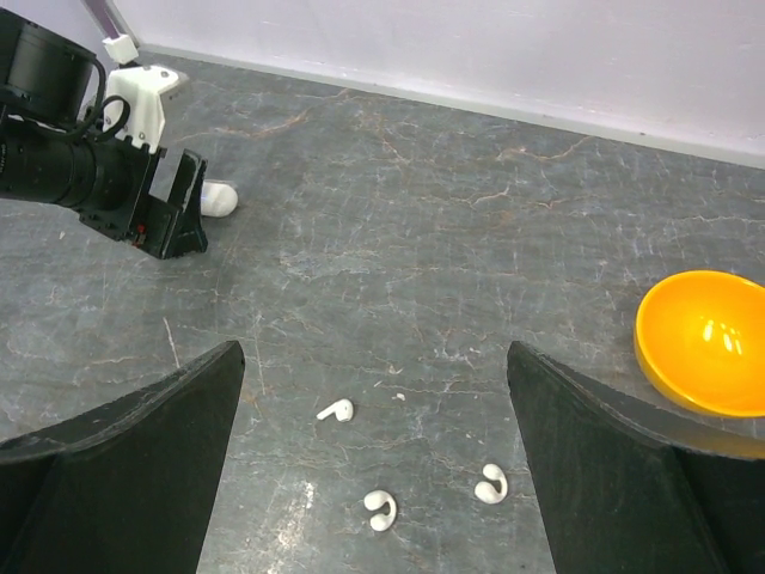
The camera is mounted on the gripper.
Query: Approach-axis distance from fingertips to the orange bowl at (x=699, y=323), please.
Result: About 13.5 cm along the axis.
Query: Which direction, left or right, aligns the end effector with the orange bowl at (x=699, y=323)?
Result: Should be right.
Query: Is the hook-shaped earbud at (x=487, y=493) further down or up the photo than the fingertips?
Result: In the photo, the hook-shaped earbud at (x=487, y=493) appears further down.
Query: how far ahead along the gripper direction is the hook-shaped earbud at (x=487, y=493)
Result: The hook-shaped earbud at (x=487, y=493) is 2.7 cm ahead.
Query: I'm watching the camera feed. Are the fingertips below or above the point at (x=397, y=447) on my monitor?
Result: In the photo, the fingertips are above the point at (x=397, y=447).
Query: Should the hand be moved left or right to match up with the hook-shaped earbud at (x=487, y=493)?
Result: Pretty sure it's right.
